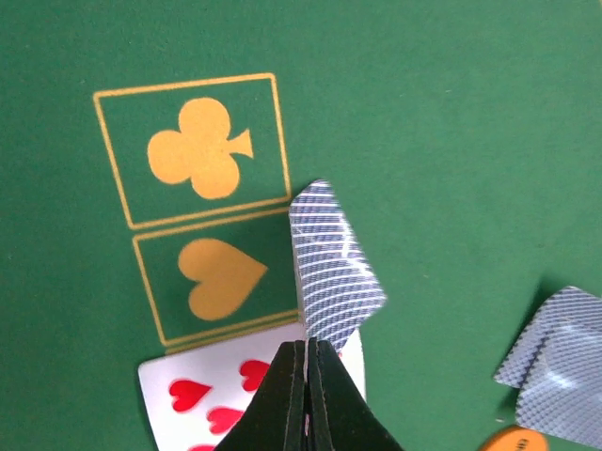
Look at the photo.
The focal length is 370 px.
The depth of the spot at pixel (435, 230) is fifteen centimetres.
A straight line from the spot at pixel (435, 230) to the spot at pixel (133, 219) would be twelve centimetres long.
The camera is separated from the spot at pixel (529, 250) by seventeen centimetres.
The distance between the lens and the spot at pixel (178, 339) is fourteen centimetres.
